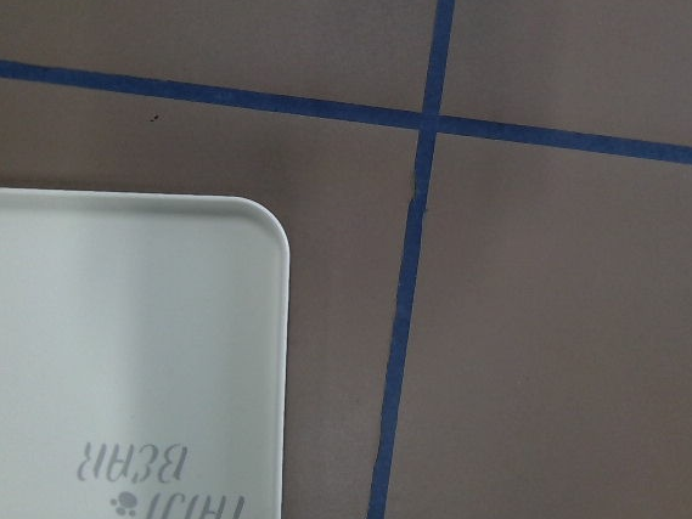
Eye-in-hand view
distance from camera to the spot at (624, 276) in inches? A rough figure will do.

It's 13 in away.

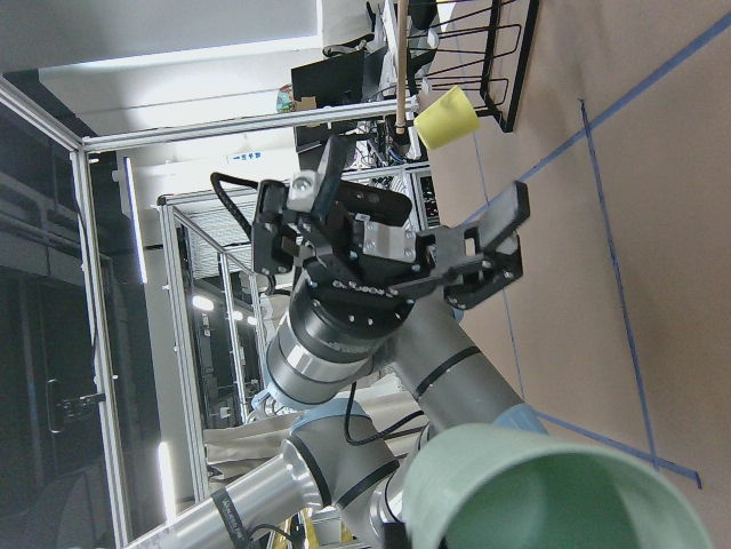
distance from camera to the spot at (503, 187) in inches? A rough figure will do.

It's 37 in away.

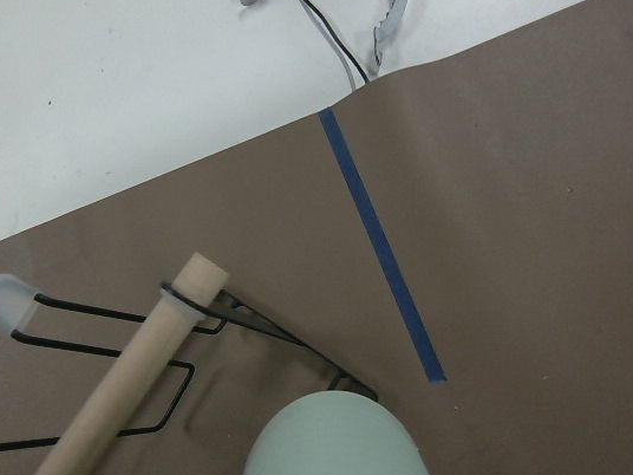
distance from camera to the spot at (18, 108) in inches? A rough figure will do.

It's 22 in away.

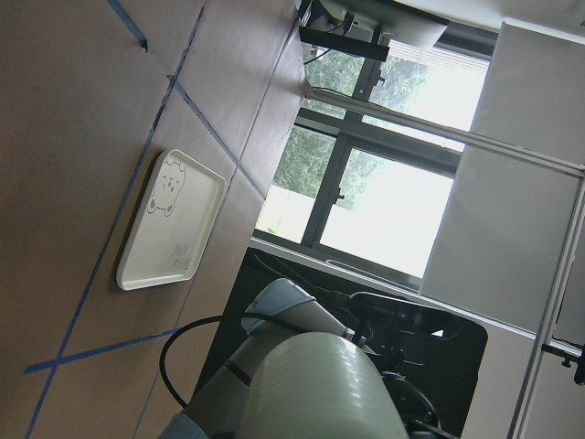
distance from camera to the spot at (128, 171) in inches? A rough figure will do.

It's 22 in away.

